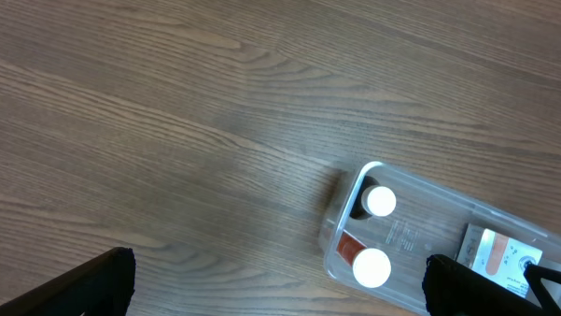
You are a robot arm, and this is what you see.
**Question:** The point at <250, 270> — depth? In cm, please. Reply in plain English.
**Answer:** In camera coordinates, the point at <250, 270> has a depth of 39.7 centimetres.

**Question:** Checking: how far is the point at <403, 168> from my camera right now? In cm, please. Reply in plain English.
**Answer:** The estimated depth of the point at <403, 168> from the camera is 42.1 centimetres.

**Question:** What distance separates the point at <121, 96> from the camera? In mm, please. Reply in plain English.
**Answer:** The point at <121, 96> has a depth from the camera of 394 millimetres.

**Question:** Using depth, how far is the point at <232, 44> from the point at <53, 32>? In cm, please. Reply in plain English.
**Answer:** A straight line from the point at <232, 44> to the point at <53, 32> would be 23.4 centimetres long.

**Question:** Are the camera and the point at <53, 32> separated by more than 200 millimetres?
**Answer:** Yes.

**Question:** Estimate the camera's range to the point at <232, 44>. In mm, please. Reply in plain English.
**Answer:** The point at <232, 44> is at a depth of 409 millimetres.

